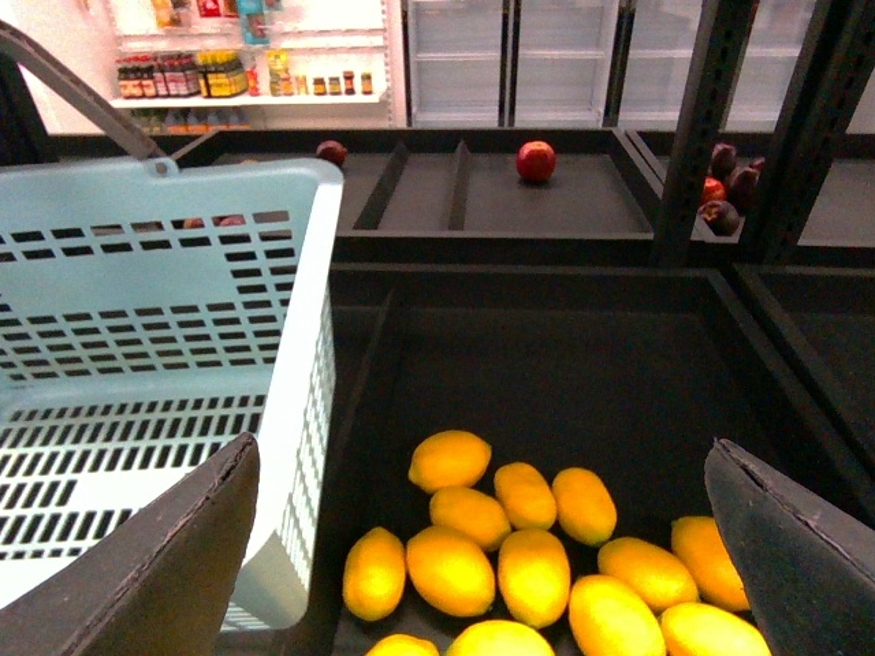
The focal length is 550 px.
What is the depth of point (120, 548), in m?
0.07
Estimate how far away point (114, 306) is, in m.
0.45
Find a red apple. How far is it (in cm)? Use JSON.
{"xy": [536, 160], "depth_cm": 136.7}
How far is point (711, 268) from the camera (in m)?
0.91
